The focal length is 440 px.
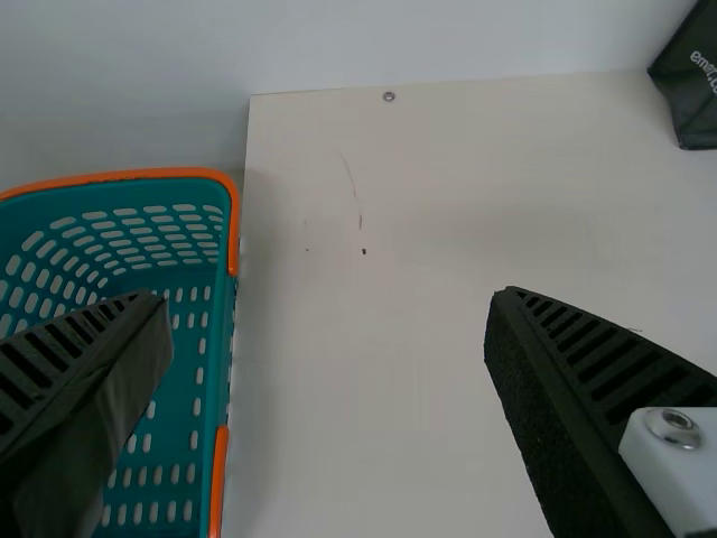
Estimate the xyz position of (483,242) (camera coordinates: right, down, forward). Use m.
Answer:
(0.126, -0.019, 0.440)

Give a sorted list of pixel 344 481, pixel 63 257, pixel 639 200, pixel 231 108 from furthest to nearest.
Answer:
pixel 231 108 → pixel 63 257 → pixel 639 200 → pixel 344 481

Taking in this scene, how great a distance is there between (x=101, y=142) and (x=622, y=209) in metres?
0.652

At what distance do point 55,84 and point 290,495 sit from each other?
1.706 feet

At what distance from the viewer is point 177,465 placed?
0.493 metres

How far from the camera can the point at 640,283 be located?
1.359ft

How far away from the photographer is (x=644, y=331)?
39.7 centimetres

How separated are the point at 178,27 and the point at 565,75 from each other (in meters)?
0.446

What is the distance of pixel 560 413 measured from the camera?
2.96 inches

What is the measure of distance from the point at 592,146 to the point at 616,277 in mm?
157

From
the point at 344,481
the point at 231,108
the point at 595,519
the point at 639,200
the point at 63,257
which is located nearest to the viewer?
the point at 595,519

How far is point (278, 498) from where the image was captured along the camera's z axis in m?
0.356

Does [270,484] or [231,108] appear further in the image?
[231,108]

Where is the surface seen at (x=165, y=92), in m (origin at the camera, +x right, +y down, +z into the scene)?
(-0.233, -0.205, 0.524)

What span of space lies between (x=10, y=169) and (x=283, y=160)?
38.6cm

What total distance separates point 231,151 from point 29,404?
1.953 feet

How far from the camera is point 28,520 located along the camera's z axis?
0.208 ft

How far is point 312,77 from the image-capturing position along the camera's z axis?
520 millimetres

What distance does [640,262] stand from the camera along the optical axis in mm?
423

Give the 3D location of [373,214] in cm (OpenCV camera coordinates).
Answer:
(1.6, -5.0, 46.1)

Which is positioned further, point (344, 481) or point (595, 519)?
point (344, 481)

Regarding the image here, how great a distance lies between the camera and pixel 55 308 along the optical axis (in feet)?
1.608
